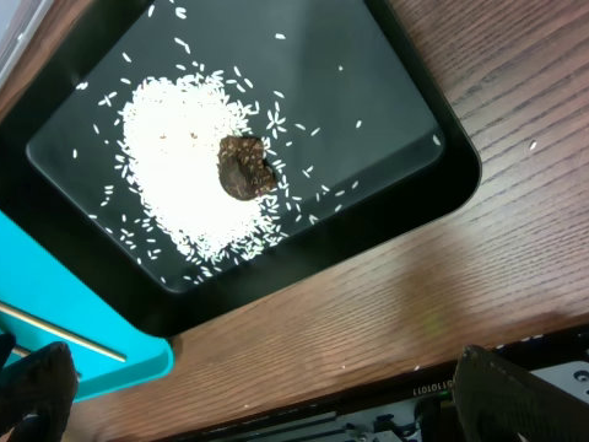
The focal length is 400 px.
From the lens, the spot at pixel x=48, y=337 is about 411 mm away.
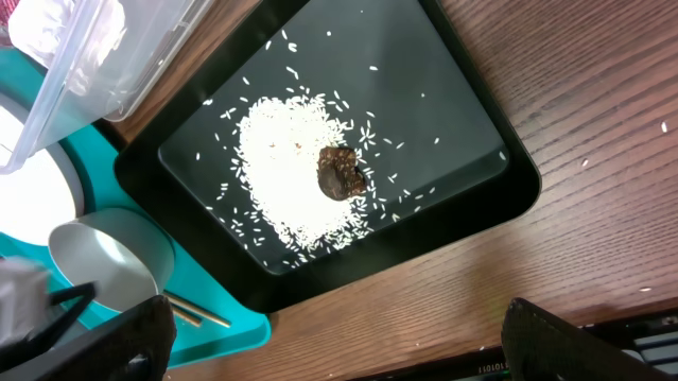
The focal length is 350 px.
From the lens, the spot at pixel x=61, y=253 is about 348 mm away.
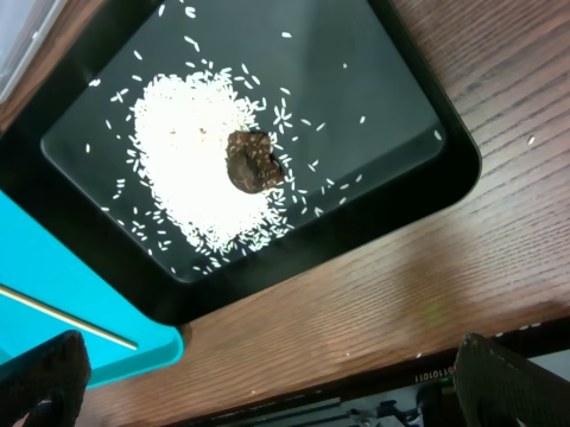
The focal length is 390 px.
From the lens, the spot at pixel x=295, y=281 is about 322 mm away.
